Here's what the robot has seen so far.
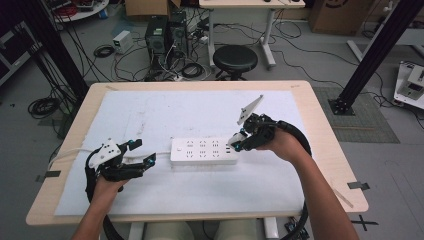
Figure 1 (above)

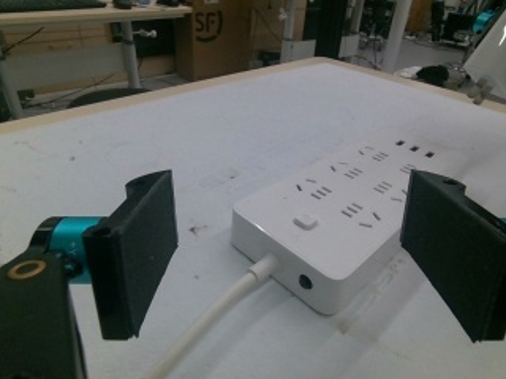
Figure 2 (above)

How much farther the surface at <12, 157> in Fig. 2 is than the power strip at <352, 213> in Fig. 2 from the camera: 3.8 inches.
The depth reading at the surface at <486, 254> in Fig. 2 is 2.9 inches.
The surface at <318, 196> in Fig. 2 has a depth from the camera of 9.3 inches.
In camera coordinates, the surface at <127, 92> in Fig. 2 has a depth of 43.3 inches.
